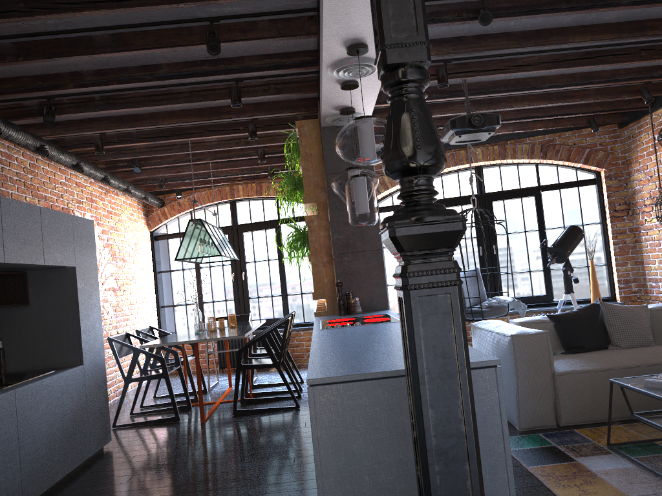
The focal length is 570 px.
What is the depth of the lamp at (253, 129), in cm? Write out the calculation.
Endpoints: (252, 119), (253, 140)
Physical size ≈ 20.0 cm
Size in pixels = √((253 - 252)² + (140 - 119)²) = 21 px
Depth = focal length × physical size / size in pixels = 570 × 20.0 / 21 = 542.9 cm
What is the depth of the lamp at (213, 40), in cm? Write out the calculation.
Endpoints: (210, 20), (216, 55)
Physical size ≈ 20.6 cm
Size in pixels = √((216 - 210)² + (55 - 20)²) = 36 px
Depth = focal length × physical size / size in pixels = 570 × 20.6 / 36 = 326.2 cm
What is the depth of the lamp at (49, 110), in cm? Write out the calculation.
Endpoints: (50, 99), (47, 125)
Physical size ≈ 19.6 cm
Size in pixels = √((50 - 47)² + (125 - 99)²) = 26 px
Depth = focal length × physical size / size in pixels = 570 × 19.6 / 26 = 429.7 cm
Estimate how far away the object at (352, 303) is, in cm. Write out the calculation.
Endpoints: (352, 290), (352, 314)
Physical size ≈ 19.1 cm
Size in pixels = 314 - 290 = 24 px
Depth = focal length × physical size / size in pixels = 570 × 19.1 / 24 = 453.6 cm
